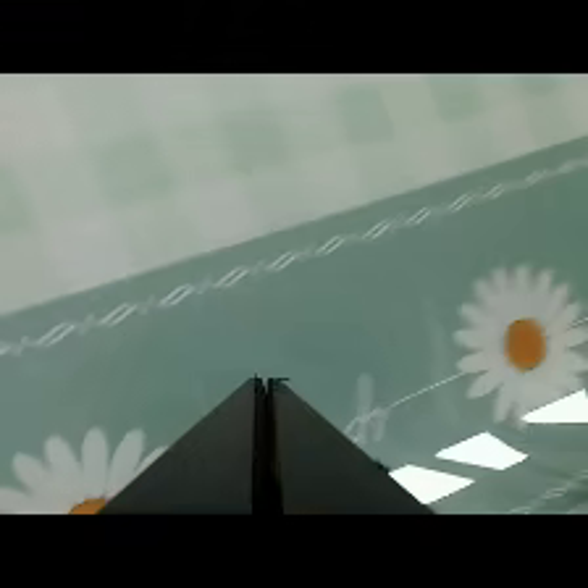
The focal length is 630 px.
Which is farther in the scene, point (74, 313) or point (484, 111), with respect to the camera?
point (484, 111)

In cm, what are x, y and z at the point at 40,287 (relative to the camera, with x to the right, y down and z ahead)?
(-12.1, -0.9, 32.6)

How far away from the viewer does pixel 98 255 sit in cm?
33.7

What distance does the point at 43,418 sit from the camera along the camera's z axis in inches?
12.90

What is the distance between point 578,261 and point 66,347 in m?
0.362

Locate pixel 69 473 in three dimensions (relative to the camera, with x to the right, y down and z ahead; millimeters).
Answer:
(-108, 90, 333)

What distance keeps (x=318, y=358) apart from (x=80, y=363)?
5.49 inches

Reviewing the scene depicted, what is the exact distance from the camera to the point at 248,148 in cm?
37.1

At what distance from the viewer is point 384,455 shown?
0.403 meters

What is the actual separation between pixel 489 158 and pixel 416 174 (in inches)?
2.47

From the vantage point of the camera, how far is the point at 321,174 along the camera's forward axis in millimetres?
389

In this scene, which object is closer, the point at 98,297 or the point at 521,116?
the point at 98,297

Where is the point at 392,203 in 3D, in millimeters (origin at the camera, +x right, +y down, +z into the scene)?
(76, -65, 407)

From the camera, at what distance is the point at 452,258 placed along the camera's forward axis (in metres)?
0.422

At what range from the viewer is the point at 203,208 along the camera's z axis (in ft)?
1.180

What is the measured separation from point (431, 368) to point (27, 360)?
0.812ft

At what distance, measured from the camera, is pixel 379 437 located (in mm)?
400

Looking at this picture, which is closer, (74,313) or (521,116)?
(74,313)

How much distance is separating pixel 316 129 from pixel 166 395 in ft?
0.603

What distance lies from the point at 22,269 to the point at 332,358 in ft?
0.604

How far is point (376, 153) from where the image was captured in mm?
404
